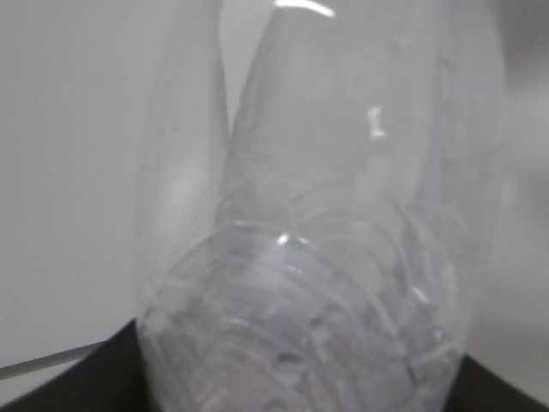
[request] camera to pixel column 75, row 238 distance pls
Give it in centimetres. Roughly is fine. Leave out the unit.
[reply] 32
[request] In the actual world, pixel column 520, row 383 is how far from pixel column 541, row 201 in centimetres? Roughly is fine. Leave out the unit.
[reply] 8
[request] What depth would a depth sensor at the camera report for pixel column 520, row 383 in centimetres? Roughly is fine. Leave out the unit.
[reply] 19
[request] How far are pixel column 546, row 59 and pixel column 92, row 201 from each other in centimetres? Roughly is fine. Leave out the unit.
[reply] 30
